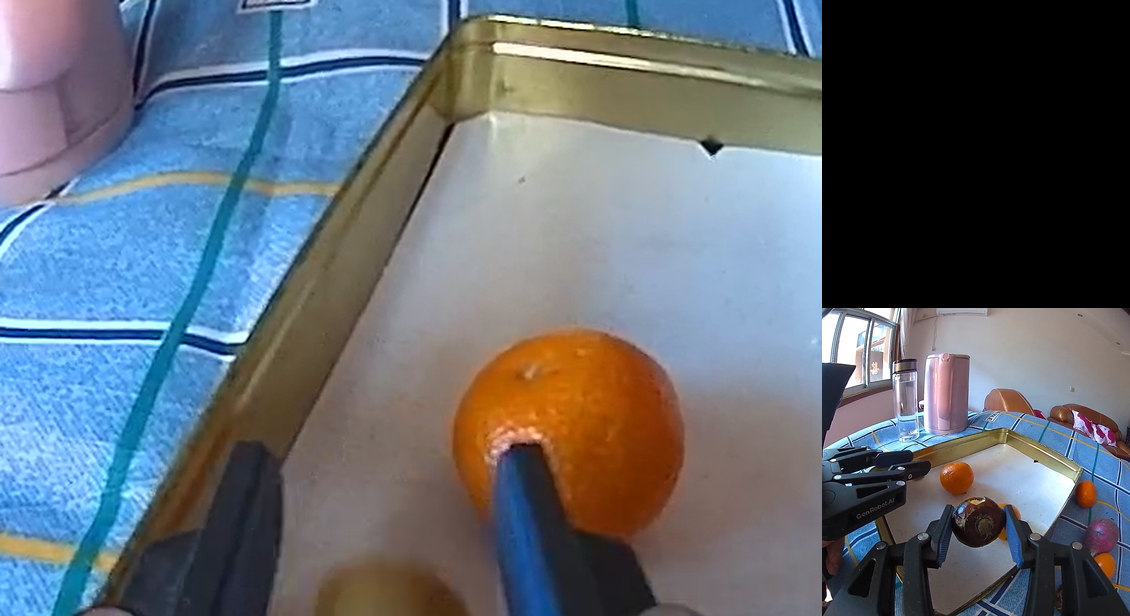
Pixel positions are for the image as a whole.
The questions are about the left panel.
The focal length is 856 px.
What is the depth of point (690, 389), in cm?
20.6
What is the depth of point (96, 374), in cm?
22.2
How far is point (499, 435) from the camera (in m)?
0.16
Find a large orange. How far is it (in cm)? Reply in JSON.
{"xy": [569, 433], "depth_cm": 15.2}
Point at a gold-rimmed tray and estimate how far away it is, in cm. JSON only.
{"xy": [353, 209], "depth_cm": 21.1}
